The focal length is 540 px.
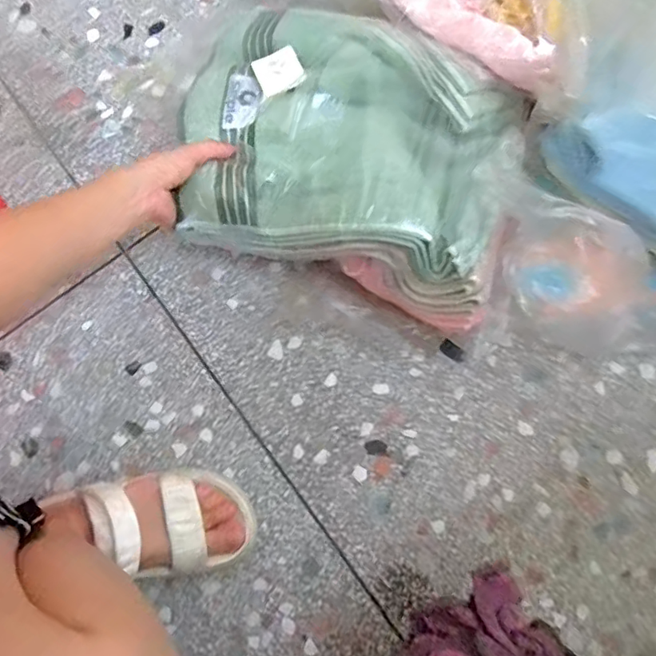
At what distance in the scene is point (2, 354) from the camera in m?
0.64

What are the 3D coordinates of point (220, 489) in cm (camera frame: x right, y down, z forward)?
(-11.4, 16.9, 57.6)

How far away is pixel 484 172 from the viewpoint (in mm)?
529

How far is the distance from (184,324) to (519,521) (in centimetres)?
44.1

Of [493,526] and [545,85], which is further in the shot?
[493,526]

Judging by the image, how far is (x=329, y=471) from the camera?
2.036 ft

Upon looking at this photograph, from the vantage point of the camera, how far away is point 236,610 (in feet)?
1.94

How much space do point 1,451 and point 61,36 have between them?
56.7 cm

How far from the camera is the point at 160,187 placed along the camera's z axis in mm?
523

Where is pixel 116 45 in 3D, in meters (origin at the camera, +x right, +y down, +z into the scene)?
(-0.297, -0.396, 0.732)

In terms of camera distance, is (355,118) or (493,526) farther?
(493,526)

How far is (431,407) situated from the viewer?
2.083ft

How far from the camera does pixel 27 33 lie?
738 mm

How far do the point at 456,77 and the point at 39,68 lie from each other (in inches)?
22.37

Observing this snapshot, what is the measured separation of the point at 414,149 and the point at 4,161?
541 millimetres

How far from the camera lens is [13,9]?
0.74m

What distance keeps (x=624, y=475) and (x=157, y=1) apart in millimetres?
860

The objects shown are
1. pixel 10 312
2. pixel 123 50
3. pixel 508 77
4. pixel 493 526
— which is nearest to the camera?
pixel 10 312

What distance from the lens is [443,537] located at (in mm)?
610

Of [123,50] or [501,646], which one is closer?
[501,646]

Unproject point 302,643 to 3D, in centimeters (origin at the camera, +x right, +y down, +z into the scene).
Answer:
(-2.8, 33.1, 58.6)

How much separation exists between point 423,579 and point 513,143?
1.553 feet

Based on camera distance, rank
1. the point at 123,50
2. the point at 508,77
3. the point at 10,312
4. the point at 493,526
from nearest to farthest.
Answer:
the point at 10,312
the point at 508,77
the point at 493,526
the point at 123,50
